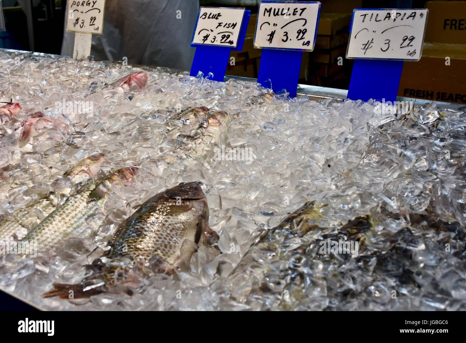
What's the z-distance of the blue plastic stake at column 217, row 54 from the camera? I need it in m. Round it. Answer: Looking through the camera, the blue plastic stake at column 217, row 54 is about 1.28 m away.
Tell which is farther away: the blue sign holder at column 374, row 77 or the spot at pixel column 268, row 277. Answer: Checking the blue sign holder at column 374, row 77 against the spot at pixel column 268, row 277, the farther from the camera turns out to be the blue sign holder at column 374, row 77.
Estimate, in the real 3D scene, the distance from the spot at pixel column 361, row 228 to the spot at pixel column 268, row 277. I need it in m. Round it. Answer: The 3D distance between the spot at pixel column 361, row 228 and the spot at pixel column 268, row 277 comes to 0.15 m.
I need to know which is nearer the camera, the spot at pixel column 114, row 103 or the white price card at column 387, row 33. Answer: Comparing the spot at pixel column 114, row 103 and the white price card at column 387, row 33, the smaller distance from the camera belongs to the white price card at column 387, row 33.
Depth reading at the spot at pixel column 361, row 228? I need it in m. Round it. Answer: In camera coordinates, the spot at pixel column 361, row 228 has a depth of 0.77 m.
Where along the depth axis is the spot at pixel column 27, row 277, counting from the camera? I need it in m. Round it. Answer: The picture puts the spot at pixel column 27, row 277 at a depth of 0.76 m.
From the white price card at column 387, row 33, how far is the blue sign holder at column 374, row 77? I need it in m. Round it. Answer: Between the white price card at column 387, row 33 and the blue sign holder at column 374, row 77, the distance is 0.09 m.
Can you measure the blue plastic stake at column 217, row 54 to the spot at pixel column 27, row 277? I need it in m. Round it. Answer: The Euclidean distance from the blue plastic stake at column 217, row 54 to the spot at pixel column 27, row 277 measures 0.71 m.
